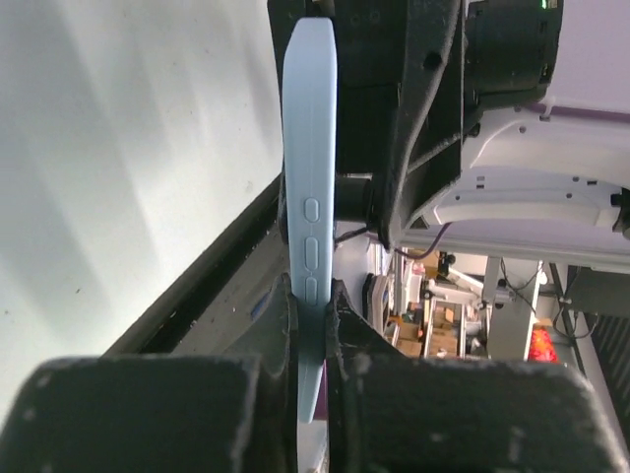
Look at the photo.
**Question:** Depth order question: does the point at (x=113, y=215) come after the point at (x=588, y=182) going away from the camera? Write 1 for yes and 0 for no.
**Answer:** 0

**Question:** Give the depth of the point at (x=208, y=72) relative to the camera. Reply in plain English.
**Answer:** The point at (x=208, y=72) sits about 29cm away.

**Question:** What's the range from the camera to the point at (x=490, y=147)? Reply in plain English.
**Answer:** Somewhere near 32cm.

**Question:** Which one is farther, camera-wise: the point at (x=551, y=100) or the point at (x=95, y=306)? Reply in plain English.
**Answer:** The point at (x=551, y=100) is further away.

